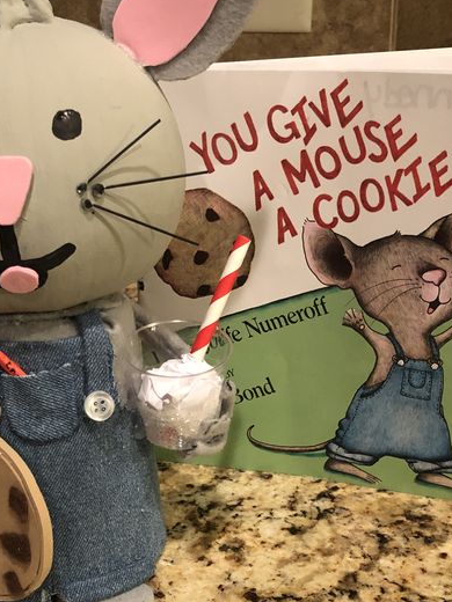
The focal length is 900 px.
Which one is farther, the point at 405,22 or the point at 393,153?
the point at 405,22

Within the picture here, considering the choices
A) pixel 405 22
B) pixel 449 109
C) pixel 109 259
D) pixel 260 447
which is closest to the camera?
pixel 109 259

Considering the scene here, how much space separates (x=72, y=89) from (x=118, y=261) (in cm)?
10

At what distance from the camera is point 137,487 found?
58 cm

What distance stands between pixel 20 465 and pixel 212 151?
261 millimetres

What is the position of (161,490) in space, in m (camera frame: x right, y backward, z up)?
(-0.05, -0.69, -0.15)

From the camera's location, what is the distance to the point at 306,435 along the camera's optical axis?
0.69m

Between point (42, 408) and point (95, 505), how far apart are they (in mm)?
72

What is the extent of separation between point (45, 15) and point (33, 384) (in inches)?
8.3

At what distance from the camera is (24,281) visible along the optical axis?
0.48 metres

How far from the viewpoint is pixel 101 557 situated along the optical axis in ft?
1.85

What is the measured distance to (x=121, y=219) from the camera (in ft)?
1.61

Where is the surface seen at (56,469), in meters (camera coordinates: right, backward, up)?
(-0.10, -0.54, -0.10)

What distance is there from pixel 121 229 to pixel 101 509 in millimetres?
182

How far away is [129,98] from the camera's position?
0.49 m

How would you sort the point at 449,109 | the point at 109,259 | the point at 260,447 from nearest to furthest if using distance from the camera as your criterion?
the point at 109,259 < the point at 449,109 < the point at 260,447

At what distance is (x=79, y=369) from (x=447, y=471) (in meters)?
0.30

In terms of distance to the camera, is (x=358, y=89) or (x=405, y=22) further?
(x=405, y=22)

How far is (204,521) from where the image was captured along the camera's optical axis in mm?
653

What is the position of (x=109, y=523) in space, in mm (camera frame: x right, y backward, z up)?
(-73, -562, -141)

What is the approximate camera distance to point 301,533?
0.64 metres

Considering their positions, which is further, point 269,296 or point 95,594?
point 269,296

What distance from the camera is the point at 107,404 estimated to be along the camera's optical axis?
54 cm
